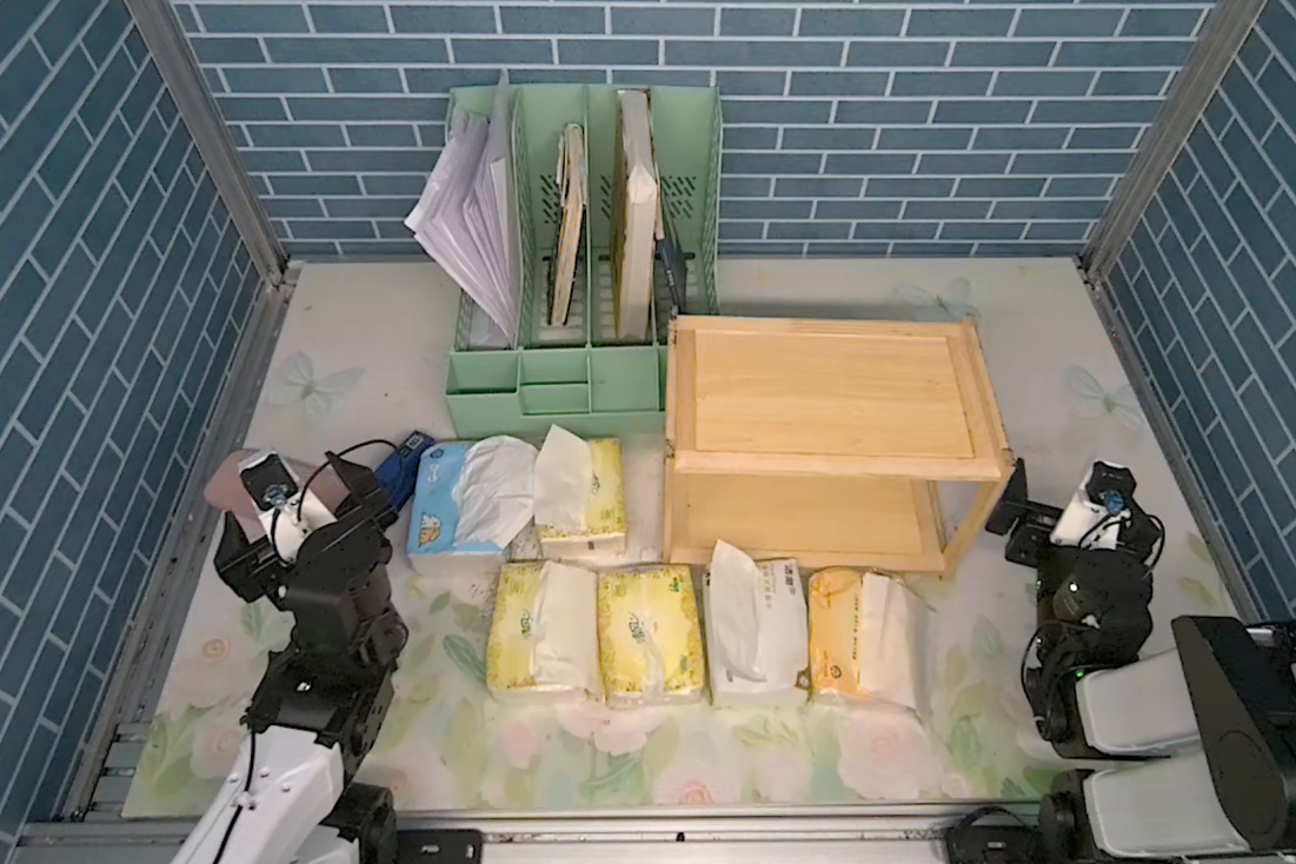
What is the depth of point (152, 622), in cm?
93.8
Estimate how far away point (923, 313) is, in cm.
119.6
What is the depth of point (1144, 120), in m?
1.100
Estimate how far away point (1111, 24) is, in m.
1.002
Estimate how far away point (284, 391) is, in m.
1.098
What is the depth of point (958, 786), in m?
0.807
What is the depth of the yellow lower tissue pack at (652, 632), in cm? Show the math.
Opposite edges: (600, 632), (705, 632)
Actual size: about 10.3 cm
Size in pixels = 705 - 600 = 105 px
Focal length: about 870 px
Distance = focal length * actual size / size in pixels = 870 * 10.3 / 105 = 85.3 cm
